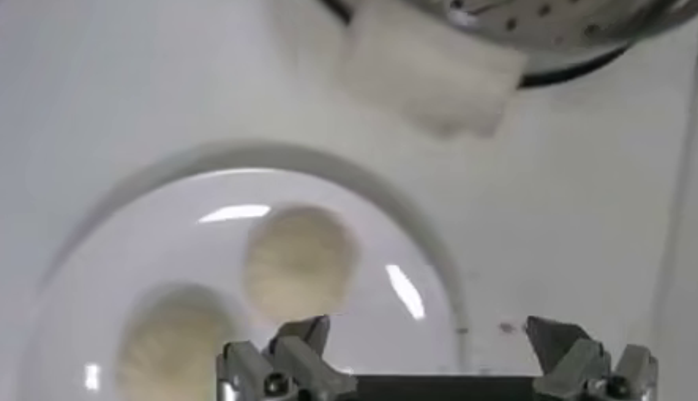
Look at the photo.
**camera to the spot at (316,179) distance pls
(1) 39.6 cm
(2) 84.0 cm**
1

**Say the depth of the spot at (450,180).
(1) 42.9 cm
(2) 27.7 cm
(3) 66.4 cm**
1

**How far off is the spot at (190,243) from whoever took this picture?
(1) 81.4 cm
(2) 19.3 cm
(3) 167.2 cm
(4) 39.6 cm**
4

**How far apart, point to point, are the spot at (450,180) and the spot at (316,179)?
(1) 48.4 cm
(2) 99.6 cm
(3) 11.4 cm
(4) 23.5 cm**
3

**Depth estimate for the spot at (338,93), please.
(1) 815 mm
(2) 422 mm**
2

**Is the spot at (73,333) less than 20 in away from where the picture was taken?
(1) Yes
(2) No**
1

